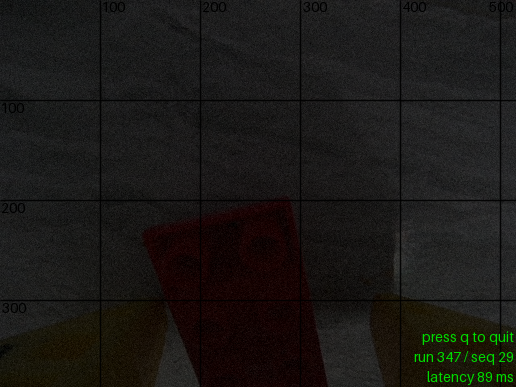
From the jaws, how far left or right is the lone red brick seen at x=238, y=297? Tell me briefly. 0.7cm to the left, approximately.
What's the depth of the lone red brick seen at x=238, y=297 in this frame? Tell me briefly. The depth is 7.6cm.
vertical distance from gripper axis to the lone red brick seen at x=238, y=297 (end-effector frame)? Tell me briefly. 1.6cm up.
